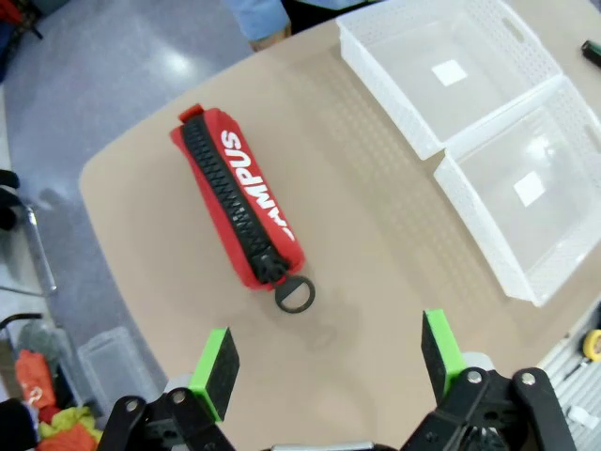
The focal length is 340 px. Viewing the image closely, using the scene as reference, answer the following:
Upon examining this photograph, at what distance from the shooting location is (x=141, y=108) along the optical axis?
145.8cm

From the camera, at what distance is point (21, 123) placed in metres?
1.477

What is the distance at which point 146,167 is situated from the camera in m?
0.424

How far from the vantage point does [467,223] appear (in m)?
0.393

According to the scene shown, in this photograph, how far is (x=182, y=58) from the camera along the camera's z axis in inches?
59.08

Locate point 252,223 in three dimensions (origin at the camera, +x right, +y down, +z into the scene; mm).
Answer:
(-46, -7, 308)

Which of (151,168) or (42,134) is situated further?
(42,134)

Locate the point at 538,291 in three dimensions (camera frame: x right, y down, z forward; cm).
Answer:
(28.5, 7.3, 33.9)

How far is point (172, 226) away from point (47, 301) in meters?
1.432

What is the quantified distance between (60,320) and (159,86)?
123.0 cm

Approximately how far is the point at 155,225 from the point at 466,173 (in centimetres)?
41.3

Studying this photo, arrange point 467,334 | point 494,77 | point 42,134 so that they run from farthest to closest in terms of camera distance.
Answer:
1. point 42,134
2. point 494,77
3. point 467,334

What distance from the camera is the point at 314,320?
391mm

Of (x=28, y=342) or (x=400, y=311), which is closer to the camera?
(x=400, y=311)

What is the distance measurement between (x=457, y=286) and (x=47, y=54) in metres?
2.545

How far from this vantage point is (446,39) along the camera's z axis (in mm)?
449

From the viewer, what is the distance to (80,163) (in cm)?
141.7

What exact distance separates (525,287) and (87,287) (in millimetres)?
1578

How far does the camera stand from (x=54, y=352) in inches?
42.76

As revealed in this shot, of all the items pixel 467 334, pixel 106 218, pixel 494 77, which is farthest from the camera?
pixel 494 77

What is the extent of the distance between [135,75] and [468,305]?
70.35 inches

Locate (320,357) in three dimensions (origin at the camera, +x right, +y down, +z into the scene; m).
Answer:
(0.021, 0.149, 0.384)

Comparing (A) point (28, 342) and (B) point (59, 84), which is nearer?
(A) point (28, 342)
